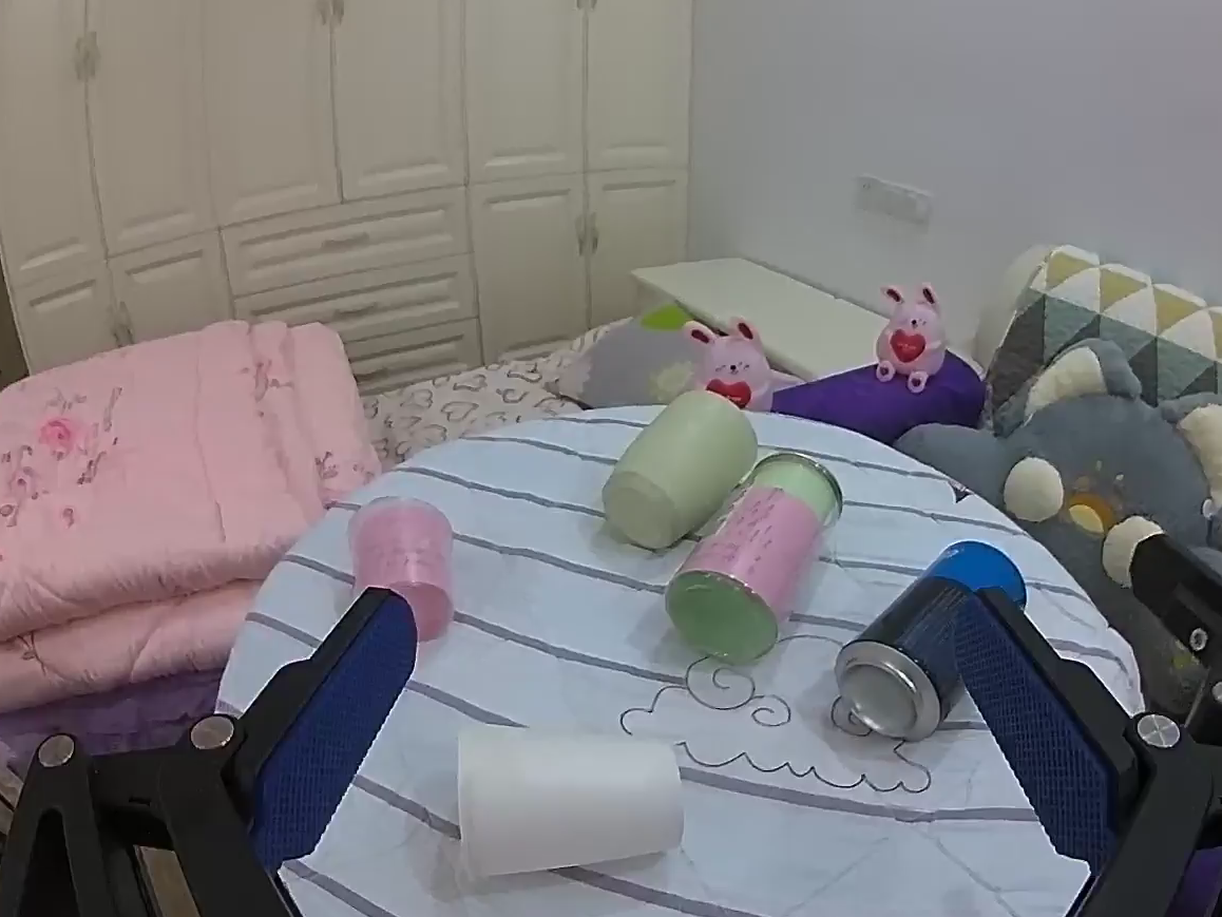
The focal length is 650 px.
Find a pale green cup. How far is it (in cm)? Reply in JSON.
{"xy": [680, 470], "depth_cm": 42.4}
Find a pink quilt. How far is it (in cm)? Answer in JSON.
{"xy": [134, 479], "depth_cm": 70.3}
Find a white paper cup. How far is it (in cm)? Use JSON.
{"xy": [545, 799], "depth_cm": 20.7}
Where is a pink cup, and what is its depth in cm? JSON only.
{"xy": [398, 537], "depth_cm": 34.9}
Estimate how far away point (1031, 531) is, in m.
0.80
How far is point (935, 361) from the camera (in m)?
1.00
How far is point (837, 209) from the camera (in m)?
1.64
